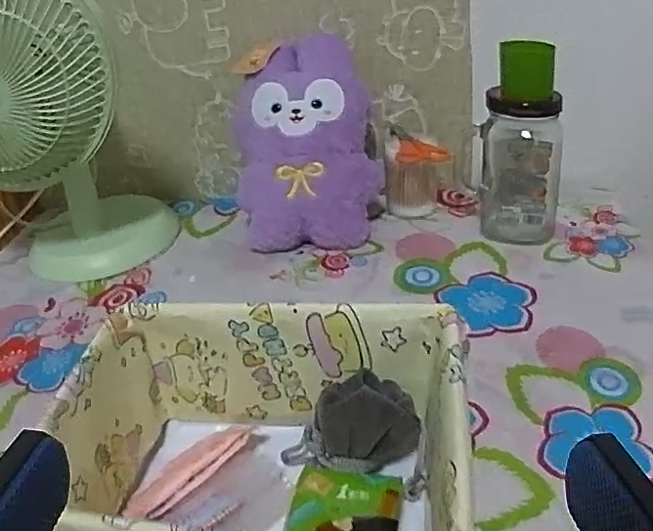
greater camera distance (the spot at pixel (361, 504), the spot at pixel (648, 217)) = the spot at pixel (648, 217)
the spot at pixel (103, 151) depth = 69.6 cm
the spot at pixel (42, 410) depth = 39.6 cm
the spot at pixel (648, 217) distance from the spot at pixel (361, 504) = 58.3 cm
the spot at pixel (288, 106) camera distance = 56.5 cm
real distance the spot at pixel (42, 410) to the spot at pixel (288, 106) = 35.3 cm
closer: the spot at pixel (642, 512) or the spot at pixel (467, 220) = the spot at pixel (642, 512)
